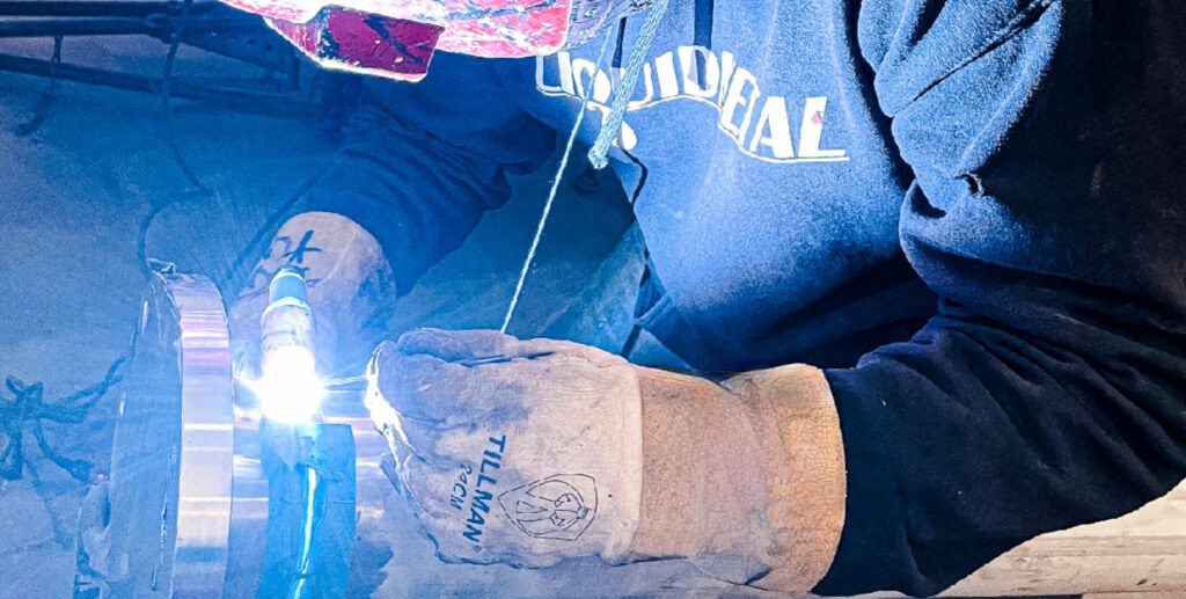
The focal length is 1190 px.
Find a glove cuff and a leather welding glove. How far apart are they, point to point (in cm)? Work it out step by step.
Glove cuff: at (798, 470), depth ≈ 67.9 cm
Leather welding glove: at (608, 458), depth ≈ 66.5 cm
Offset in the image plane ≈ 10.9 cm
Depth offset = 67.9 − 66.5 = 1.4 cm
Total distance = √(offset in the image plane² + depth offset²) = √(10.9² + 1.4²) = 11.0 cm
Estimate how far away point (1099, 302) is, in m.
0.66
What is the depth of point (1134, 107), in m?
0.62
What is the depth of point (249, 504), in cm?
62.5
